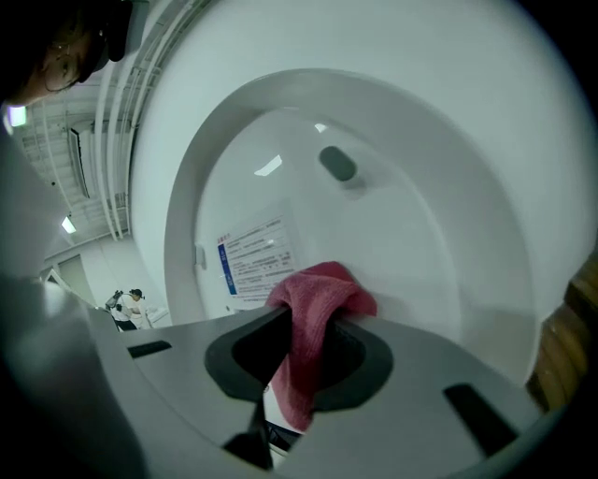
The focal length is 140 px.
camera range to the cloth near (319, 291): 3.6 inches
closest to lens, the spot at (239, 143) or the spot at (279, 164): the spot at (279, 164)
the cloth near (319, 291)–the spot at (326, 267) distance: 1.4 inches
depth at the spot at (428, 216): 3.4 inches
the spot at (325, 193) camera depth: 4.9 inches
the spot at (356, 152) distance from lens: 4.2 inches
